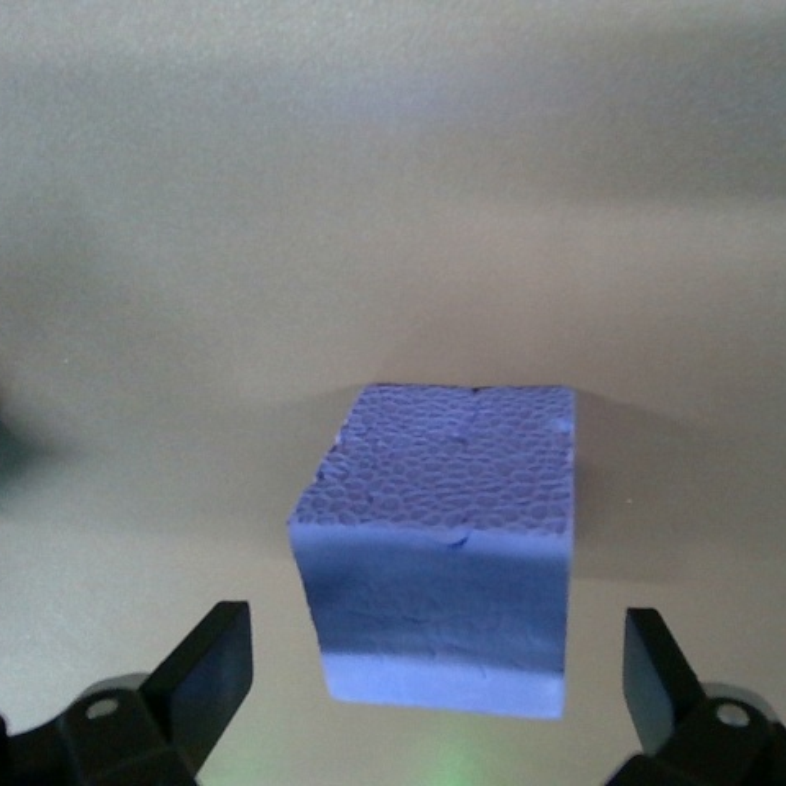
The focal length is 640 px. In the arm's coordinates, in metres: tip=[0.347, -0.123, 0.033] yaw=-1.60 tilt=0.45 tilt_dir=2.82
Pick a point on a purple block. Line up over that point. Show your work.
Purple block: at (431, 528)
Where the gripper would land: (438, 639)
Offset right in the image ≈ 0.004 m
Offset up in the image ≈ 0.050 m
Image right, in the arm's axes = (cos(yaw), sin(yaw)) = (cos(-1.60), sin(-1.60)) = (-0.029, -1.000)
Image up, in the arm's axes = (-sin(yaw), cos(yaw)) = (1.000, -0.029)
Move = offset right * image right + offset up * image up = 0.004 * (-0.029, -1.000) + 0.050 * (1.000, -0.029) = (0.050, -0.005) m
New position = tip + move = (0.347, -0.123) + (0.050, -0.005) = (0.397, -0.128) m
Distance to move = sqrt(0.050^2 + (-0.005)^2) = 0.050 m
Lined up to begin with (within 0.02 m)? 0.050 >= 0.02, so no
